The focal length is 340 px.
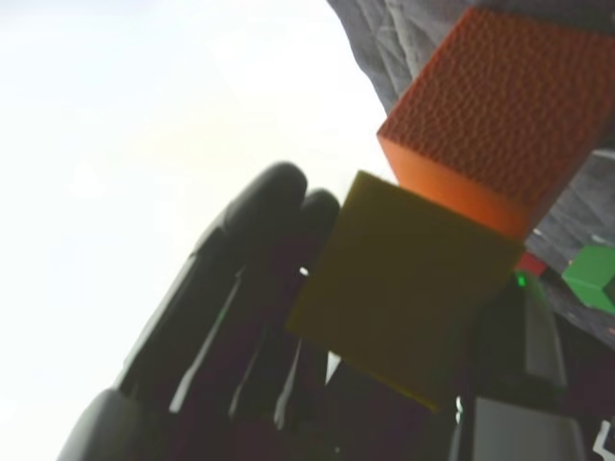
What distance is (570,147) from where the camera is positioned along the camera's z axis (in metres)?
0.07

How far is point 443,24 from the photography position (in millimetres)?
99

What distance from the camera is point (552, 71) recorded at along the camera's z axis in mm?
80
